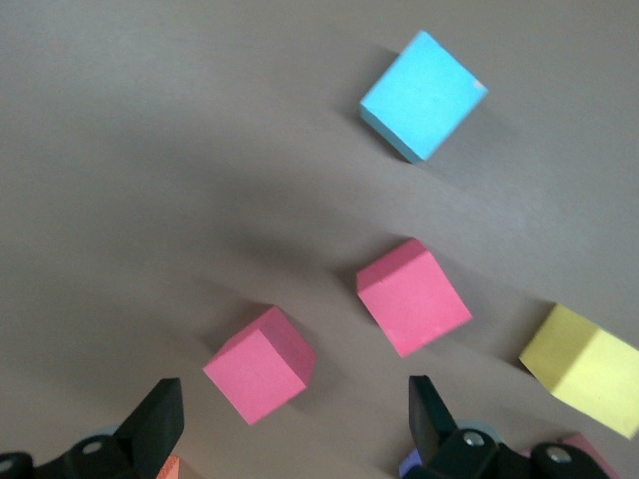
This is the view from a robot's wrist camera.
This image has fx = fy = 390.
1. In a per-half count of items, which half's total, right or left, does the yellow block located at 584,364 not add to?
left
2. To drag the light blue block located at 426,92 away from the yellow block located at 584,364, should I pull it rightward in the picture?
no
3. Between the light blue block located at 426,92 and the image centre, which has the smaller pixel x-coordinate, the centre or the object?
the centre
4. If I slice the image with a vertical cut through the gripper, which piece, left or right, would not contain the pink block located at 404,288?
left
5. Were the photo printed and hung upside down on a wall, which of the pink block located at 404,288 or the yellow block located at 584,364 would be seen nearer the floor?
the pink block
